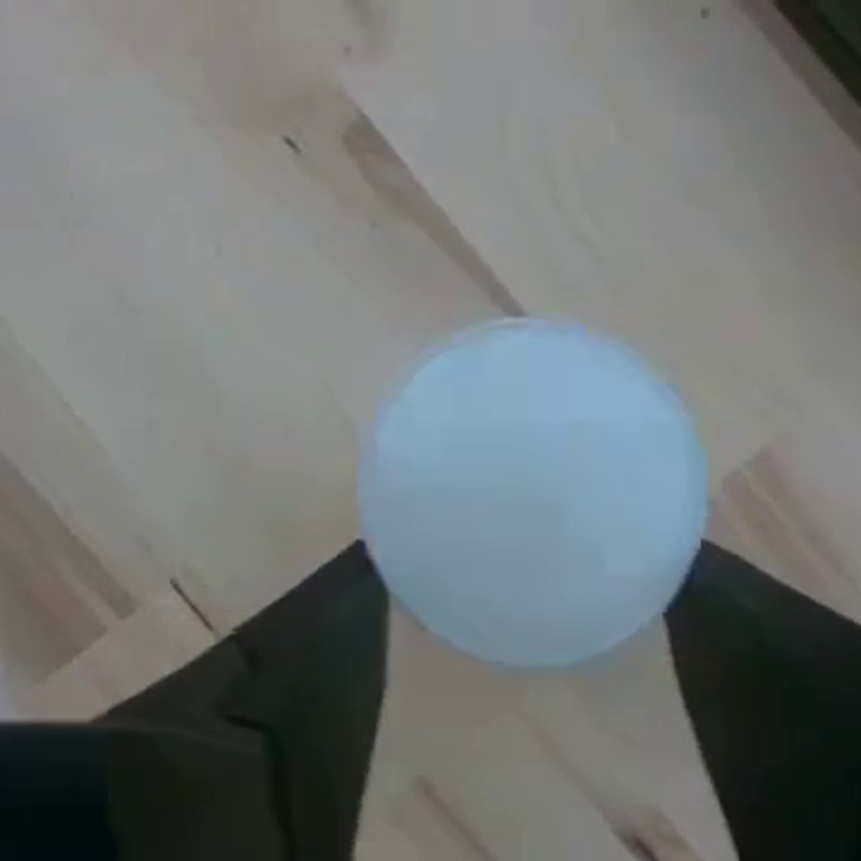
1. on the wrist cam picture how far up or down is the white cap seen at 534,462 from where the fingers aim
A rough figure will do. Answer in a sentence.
To line the gripper up with the white cap seen at 534,462 in its own frame, it must move 0.02 m up.
